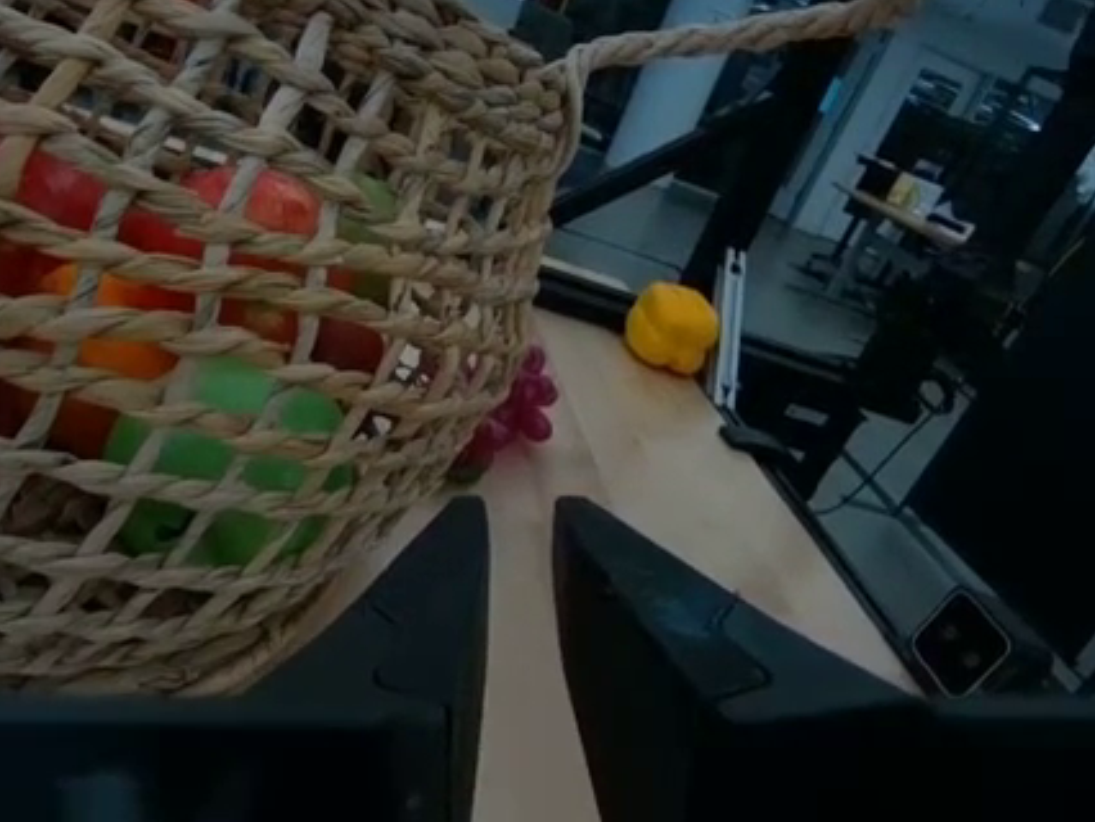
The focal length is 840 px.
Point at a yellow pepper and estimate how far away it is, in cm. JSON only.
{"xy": [672, 327], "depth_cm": 71.5}
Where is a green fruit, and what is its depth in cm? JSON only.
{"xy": [232, 386], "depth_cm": 21.2}
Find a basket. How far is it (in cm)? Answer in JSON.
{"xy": [91, 191], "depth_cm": 18.8}
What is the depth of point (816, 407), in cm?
85.2
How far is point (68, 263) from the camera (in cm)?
19.2
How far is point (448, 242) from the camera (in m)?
0.25
